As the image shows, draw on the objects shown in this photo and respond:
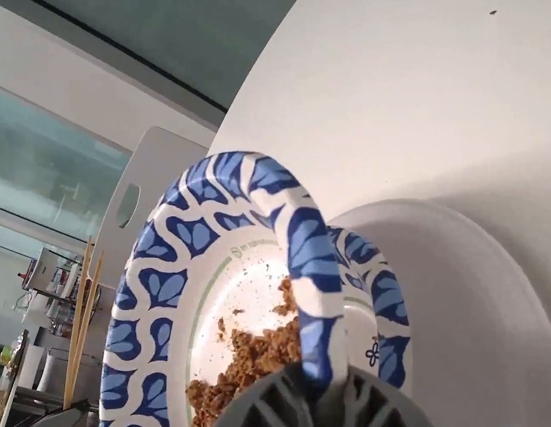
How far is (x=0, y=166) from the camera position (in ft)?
8.712

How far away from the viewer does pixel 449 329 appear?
0.580ft

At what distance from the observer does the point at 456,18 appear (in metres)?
0.303

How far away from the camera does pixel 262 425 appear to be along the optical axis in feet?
0.289

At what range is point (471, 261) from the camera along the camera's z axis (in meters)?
0.167

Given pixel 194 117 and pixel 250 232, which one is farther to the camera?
pixel 194 117

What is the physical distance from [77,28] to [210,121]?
44.8 cm

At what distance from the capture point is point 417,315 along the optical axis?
0.199m

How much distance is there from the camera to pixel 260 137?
54.3 centimetres

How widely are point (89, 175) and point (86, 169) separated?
9.3cm

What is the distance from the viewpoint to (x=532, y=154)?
0.199 meters

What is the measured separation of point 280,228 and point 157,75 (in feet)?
4.085

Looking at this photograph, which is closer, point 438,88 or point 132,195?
point 438,88

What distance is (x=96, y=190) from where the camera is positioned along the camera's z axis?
2.583 meters

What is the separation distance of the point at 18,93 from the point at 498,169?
5.556 ft

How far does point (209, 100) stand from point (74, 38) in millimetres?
414

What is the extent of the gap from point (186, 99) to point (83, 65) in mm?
302

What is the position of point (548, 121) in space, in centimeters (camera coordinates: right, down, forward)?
(14.2, -5.1, 19.9)

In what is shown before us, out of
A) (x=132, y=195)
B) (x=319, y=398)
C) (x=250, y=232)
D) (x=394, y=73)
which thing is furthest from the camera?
(x=132, y=195)

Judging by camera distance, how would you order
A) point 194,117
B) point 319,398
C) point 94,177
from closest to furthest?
point 319,398
point 194,117
point 94,177

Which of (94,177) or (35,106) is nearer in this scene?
(35,106)

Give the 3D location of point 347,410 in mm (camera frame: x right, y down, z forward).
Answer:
(17, 46, 92)

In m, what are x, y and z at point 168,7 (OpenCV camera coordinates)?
(-0.266, -0.508, 1.032)
